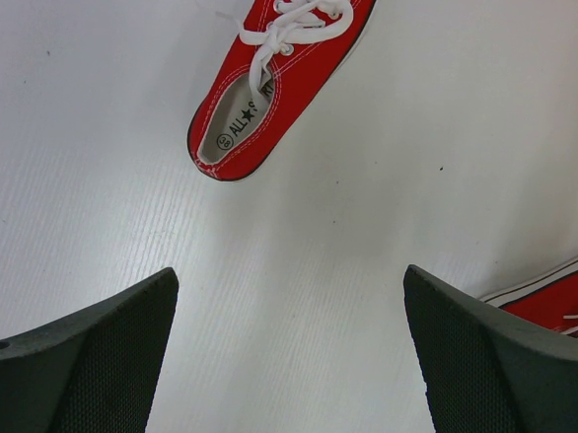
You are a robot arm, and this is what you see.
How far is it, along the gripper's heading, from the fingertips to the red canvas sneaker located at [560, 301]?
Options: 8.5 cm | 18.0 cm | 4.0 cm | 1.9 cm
8.5 cm
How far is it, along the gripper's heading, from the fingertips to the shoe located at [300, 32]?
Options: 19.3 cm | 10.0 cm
19.3 cm
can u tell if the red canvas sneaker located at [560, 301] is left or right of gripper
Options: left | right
right
